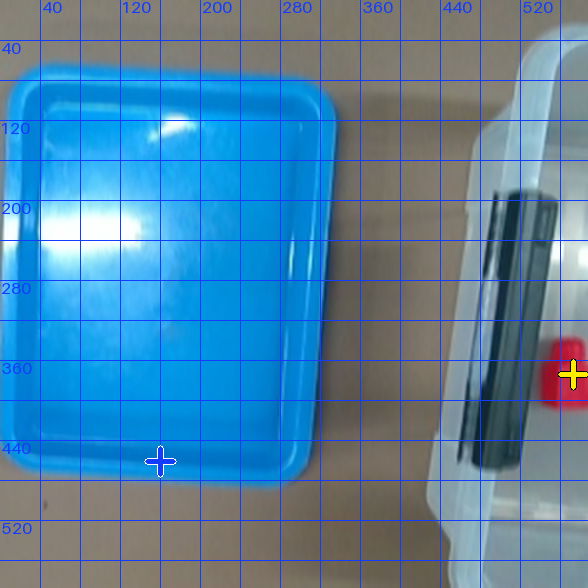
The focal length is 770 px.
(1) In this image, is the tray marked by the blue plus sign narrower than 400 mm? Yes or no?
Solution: yes
